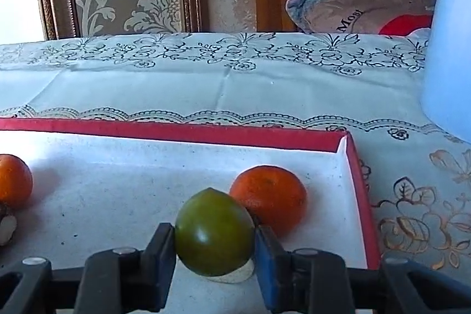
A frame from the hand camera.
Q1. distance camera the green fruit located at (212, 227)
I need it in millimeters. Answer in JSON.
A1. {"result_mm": 133}

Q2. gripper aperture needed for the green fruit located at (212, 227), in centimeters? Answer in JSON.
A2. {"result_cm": 2.9}

